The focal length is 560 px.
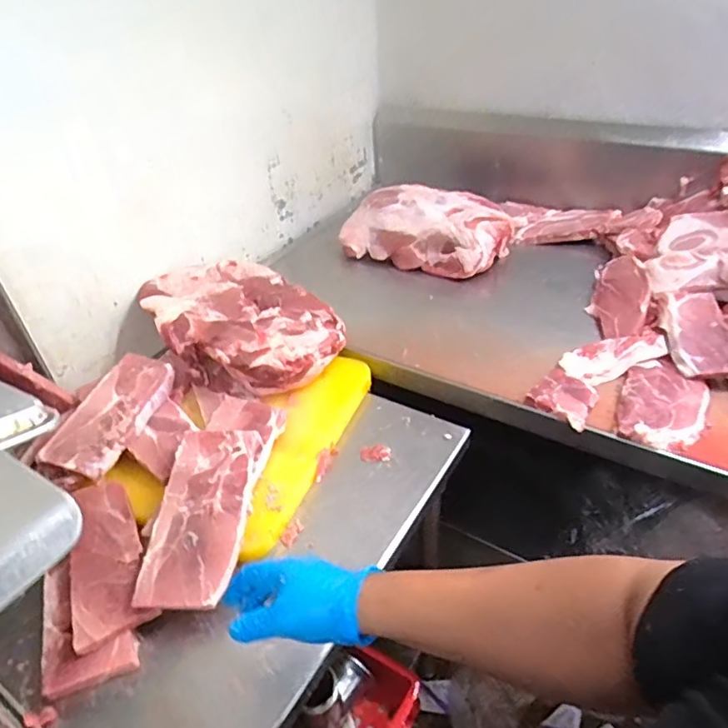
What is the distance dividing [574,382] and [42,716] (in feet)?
2.53

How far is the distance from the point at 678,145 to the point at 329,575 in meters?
0.98

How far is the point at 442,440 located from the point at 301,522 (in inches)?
9.51

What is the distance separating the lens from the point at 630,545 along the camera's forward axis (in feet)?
3.55

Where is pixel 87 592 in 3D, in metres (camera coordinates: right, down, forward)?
(-0.312, 0.257, 0.631)

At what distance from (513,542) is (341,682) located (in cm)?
52.7

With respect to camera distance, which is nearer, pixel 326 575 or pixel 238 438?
pixel 326 575

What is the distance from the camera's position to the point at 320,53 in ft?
3.85

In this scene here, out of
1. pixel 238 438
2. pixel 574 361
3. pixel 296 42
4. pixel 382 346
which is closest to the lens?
pixel 238 438

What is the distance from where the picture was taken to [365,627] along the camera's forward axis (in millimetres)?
456

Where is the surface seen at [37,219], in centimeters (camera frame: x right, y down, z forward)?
(-47.5, -21.1, 81.7)

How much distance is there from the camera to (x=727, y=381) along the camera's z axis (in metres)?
0.83

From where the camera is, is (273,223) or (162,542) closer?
(162,542)

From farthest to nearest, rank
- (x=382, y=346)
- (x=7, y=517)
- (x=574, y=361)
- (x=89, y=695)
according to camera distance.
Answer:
(x=382, y=346)
(x=574, y=361)
(x=89, y=695)
(x=7, y=517)

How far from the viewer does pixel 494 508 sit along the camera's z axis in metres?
1.34

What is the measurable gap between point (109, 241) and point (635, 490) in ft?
3.45

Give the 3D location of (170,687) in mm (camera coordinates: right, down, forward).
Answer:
(-203, 340, 589)

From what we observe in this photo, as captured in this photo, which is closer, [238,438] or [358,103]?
[238,438]

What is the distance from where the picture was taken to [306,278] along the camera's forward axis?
4.051 ft

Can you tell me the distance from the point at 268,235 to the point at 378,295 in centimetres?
29.1

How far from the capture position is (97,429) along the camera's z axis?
0.77 meters

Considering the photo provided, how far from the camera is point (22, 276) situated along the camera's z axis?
2.705 ft

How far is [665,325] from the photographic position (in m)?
0.89
